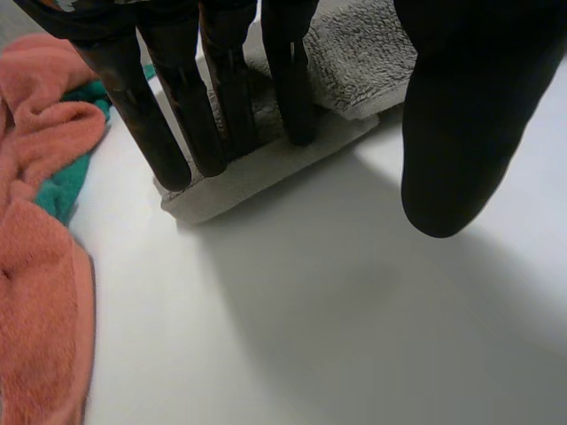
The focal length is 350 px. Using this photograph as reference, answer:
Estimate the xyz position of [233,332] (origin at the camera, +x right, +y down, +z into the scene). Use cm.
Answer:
(-2.1, 4.8, 14.3)

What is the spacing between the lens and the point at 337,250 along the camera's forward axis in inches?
5.80

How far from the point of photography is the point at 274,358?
12.9cm

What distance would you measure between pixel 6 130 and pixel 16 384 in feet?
1.288

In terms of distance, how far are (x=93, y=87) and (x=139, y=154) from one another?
0.819 ft

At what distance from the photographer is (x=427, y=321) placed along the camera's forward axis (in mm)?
120

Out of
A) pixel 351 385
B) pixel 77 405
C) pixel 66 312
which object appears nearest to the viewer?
pixel 351 385

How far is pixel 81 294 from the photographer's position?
0.202 metres

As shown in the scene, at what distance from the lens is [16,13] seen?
563 millimetres

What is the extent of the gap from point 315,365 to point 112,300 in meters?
0.128

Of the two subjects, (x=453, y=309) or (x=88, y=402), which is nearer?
(x=453, y=309)

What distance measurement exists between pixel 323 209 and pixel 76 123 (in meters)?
0.372

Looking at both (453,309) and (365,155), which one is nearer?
(453,309)

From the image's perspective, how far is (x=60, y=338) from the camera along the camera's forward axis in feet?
0.597

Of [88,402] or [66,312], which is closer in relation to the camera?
[88,402]

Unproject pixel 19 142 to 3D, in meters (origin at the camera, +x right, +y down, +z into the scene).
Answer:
(-0.296, -0.082, 0.385)

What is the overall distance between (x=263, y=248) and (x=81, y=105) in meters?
0.373

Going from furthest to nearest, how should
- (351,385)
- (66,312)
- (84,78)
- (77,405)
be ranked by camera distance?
(84,78), (66,312), (77,405), (351,385)

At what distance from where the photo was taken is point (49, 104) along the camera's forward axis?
1.314 ft

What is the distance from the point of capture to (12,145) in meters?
0.389

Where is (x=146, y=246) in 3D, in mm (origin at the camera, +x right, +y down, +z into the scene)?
(-83, 19, 210)

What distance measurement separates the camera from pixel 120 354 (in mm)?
162
